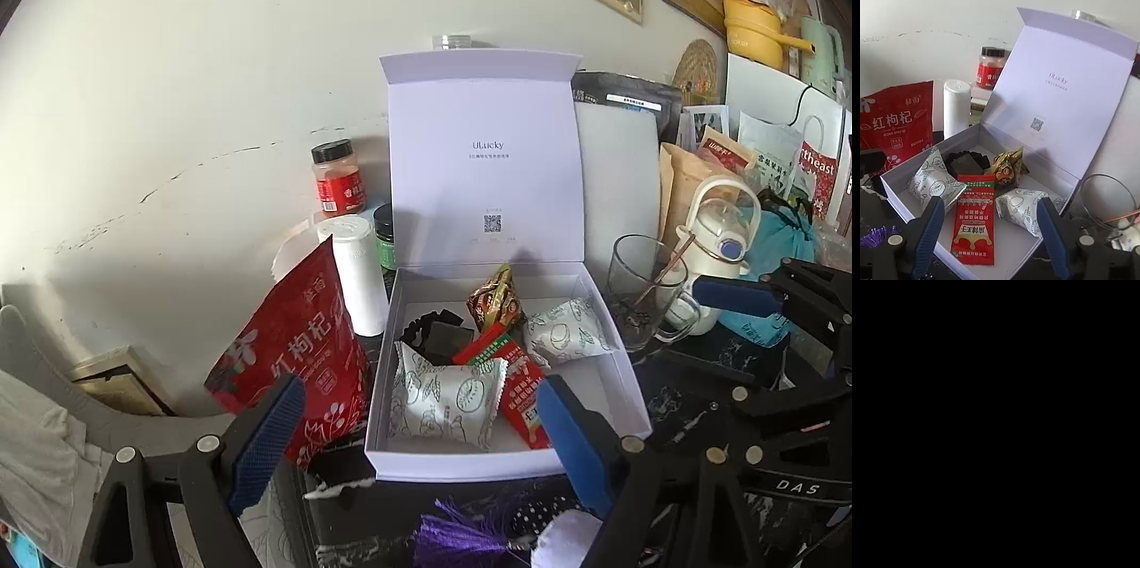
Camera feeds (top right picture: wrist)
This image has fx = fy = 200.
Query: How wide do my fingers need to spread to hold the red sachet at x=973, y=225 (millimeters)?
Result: About 56 millimeters, judging by the image.
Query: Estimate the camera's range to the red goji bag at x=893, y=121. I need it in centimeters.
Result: Estimated at 29.3 centimeters.
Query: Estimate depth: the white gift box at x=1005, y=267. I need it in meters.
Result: 0.238 meters or so.
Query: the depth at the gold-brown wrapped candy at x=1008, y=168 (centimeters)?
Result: Its depth is about 30.1 centimeters.
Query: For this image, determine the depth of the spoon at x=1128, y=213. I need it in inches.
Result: About 7.9 inches.
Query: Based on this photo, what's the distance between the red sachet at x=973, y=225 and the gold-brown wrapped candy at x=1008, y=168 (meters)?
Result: Approximately 0.099 meters.
